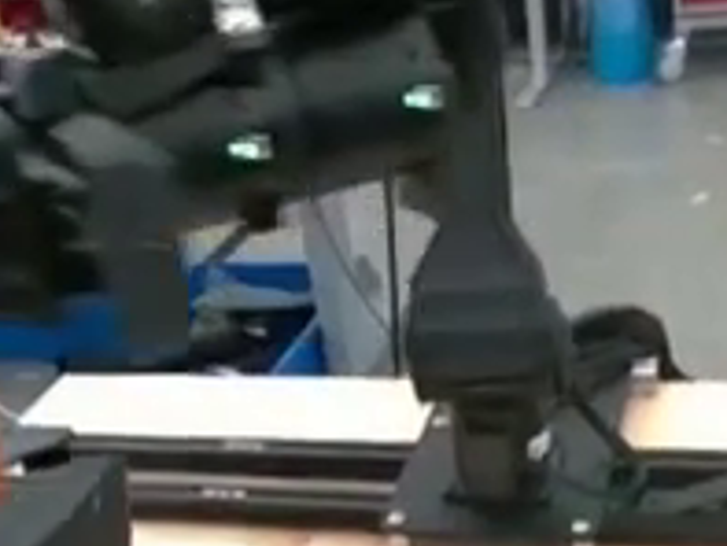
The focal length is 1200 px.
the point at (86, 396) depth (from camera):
37 in
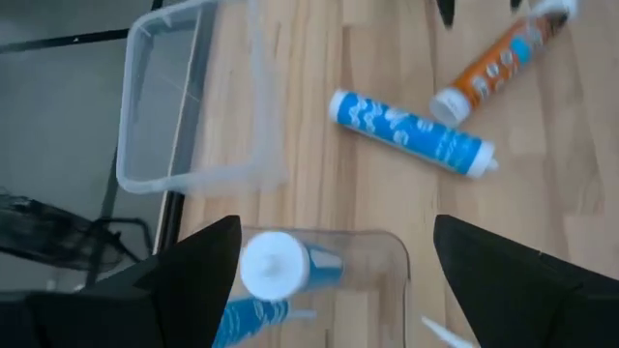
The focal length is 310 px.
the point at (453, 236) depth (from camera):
4 in
